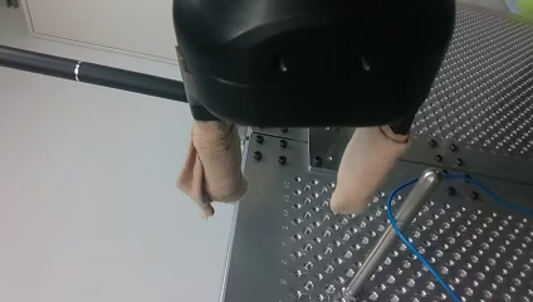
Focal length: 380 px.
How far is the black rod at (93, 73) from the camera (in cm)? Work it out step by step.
Real size ≈ 2.9 cm
Endpoints: (91, 84), (95, 64)
Apparent size = √((95 − 91)² + (84 − 64)²) = 20 px
Distance = focal length × real size ÷ apparent size = 380 × 2.9 ÷ 20 = 55.1 cm
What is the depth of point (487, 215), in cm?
45.5
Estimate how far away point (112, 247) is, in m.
1.160
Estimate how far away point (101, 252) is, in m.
1.141
